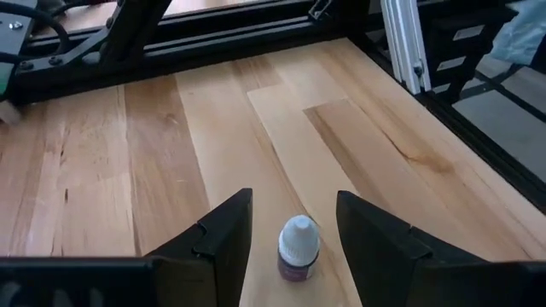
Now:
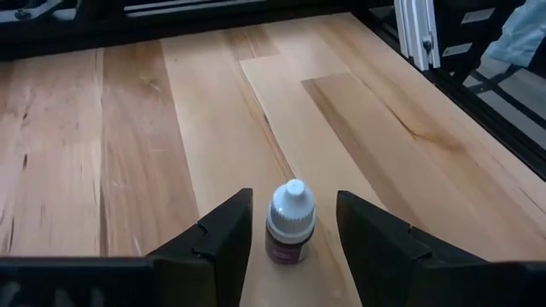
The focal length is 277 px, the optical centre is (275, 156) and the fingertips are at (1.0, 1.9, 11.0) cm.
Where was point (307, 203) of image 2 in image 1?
[313, 233]
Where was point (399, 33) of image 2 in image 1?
[392, 59]
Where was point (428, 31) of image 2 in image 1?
[418, 57]
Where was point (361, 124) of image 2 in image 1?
[359, 150]
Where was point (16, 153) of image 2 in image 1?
[58, 189]
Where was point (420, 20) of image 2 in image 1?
[410, 47]
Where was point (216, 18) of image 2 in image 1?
[224, 51]
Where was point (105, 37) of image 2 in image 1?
[125, 75]
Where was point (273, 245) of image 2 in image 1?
[285, 267]
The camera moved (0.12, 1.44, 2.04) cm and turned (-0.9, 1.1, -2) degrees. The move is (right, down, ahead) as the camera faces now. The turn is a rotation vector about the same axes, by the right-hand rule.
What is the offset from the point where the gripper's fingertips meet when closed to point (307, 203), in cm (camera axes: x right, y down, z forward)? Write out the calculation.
Match in image 1: (313, 233)
Lens distortion: small
Without the rotation = (313, 233) rotated by (0.9, -1.1, 2) degrees = (305, 229)
Shift in y = 229 - 203 = 26 px
Pixels from centre = 229 - 156 = 73 px
Depth = (focal length * move down - pixels from centre * move ahead) / shift = (277 * 1.44 - 73 * 2.04) / 26 = (398.88 - 148.92) / 26 = 249.96 / 26 = 9.6 cm
Right of the camera = (x - centre x) * depth / focal length = (307 - 275) * 9.6 / 277 = 1.1 cm
Down from the camera = (y - centre y) * depth / focal length = (203 - 156) * 9.6 / 277 = 1.6 cm
From the fingertips = (right, down, depth) - fingertips = (1.1, 1.6, 9.6) - (1.0, 1.9, 11.0) = (0.1, -0.3, -1.4) cm
Would the fingertips close on that exact spot? yes
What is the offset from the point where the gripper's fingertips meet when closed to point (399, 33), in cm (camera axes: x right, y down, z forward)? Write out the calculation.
Match in image 1: (392, 59)
Lens distortion: small
Without the rotation = (392, 59) rotated by (0.9, -1.1, 2) degrees = (390, 59)
Shift in y = 59 - 33 = 26 px
Pixels from centre = 59 - 156 = -97 px
Depth = (focal length * move down - pixels from centre * move ahead) / shift = (277 * 1.44 - (-97) * 2.04) / 26 = (398.88 - (-197.88)) / 26 = 596.76 / 26 = 23.0 cm
Right of the camera: about 10.5 cm
Down from the camera: about -10.3 cm
From the fingertips = (right, down, depth) - fingertips = (10.5, -10.3, 23.0) - (1.0, 1.9, 11.0) = (9.5, -12.2, 12.0) cm
Would the fingertips close on that exact spot? no
